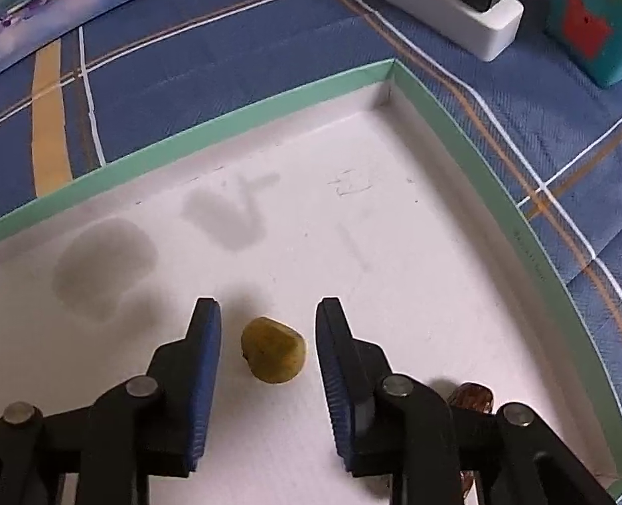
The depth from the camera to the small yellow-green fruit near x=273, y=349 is 0.145 m.
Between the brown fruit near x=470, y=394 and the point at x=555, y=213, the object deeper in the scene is the point at x=555, y=213.
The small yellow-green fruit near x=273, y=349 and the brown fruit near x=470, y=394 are 0.077 m apart.
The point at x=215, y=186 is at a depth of 0.195 m.
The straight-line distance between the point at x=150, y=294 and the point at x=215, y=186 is 0.062 m.
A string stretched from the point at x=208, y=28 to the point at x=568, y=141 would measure 0.247 m.
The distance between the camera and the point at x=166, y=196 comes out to 0.194 m.
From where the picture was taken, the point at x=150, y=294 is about 0.176 m away.
